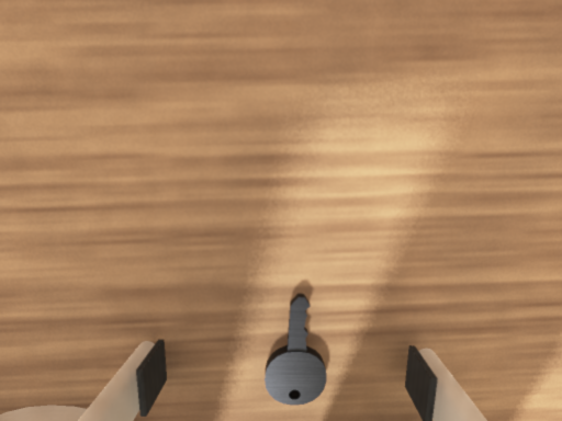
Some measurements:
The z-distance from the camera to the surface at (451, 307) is 9.0 cm.
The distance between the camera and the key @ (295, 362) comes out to 8.8 cm.
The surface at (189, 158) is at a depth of 7.9 cm.
